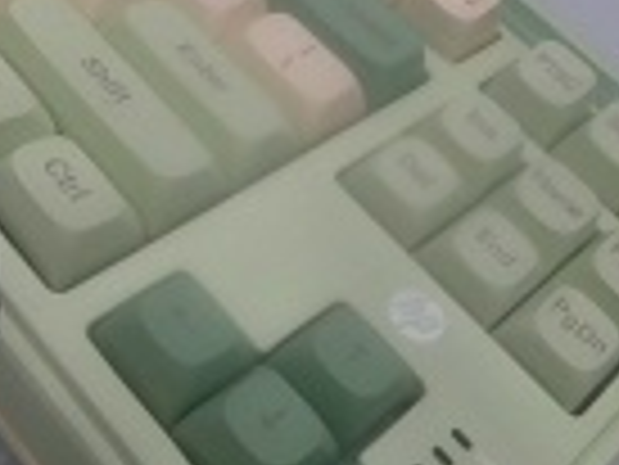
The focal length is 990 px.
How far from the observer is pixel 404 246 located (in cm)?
17.6

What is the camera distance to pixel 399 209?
176 millimetres

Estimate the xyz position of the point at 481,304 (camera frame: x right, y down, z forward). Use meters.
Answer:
(0.029, 0.012, 0.173)

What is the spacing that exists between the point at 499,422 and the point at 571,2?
0.600ft

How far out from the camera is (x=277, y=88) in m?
0.183

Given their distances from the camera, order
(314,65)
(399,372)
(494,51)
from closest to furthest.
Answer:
(399,372), (314,65), (494,51)

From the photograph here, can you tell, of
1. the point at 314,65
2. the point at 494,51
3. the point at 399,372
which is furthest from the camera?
the point at 494,51

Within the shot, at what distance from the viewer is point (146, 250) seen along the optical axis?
0.514 feet

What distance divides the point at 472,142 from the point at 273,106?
0.126ft

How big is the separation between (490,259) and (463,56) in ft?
0.182

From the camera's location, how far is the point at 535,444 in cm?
16.2

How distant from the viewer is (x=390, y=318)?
0.166m

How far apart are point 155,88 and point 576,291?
0.082m

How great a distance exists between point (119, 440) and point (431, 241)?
0.226ft

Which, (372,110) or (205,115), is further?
(372,110)

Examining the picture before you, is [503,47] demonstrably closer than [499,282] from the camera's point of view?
No

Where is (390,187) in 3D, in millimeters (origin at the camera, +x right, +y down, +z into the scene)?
(14, -8, 177)

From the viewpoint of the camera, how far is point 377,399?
0.493 ft

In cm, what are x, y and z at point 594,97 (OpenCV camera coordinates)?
(5.9, -2.8, 20.7)

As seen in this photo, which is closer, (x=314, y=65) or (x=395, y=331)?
(x=395, y=331)

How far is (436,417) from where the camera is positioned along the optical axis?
6.22 inches

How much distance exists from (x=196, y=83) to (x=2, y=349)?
5.9 centimetres

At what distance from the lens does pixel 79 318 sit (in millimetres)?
146
